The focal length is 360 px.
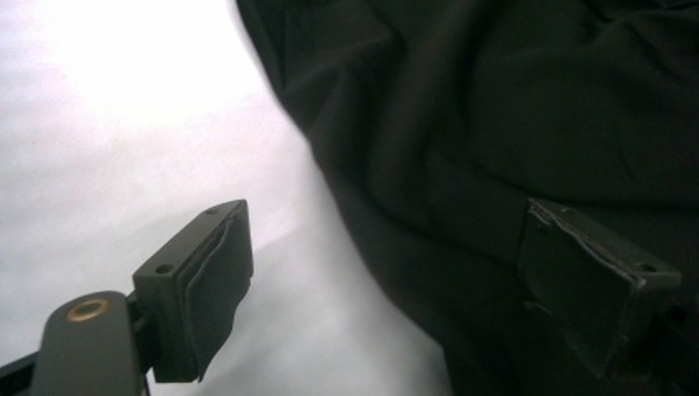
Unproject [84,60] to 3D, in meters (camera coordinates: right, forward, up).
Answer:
(-0.107, 0.143, 0.056)

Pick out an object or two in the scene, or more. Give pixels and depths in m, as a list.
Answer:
- shorts (495,124): 0.146 m

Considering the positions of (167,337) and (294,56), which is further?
(294,56)

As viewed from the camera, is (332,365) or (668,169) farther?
(668,169)

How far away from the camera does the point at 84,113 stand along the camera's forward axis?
13.2cm

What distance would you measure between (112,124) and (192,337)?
10.4cm

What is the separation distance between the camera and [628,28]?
7.13 inches

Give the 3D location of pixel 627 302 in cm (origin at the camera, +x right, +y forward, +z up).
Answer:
(4.8, 6.2, -1.8)

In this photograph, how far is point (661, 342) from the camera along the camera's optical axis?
6.1 centimetres

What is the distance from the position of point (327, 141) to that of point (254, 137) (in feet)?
0.110

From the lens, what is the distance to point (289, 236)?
0.396 ft

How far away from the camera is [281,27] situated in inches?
6.33

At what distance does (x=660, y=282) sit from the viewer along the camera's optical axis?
0.061 meters

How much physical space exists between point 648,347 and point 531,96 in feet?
0.401

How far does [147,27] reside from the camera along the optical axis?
154 mm

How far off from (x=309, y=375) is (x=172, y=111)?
0.352ft

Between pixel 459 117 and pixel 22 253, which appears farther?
pixel 459 117

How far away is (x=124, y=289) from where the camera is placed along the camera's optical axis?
0.352ft
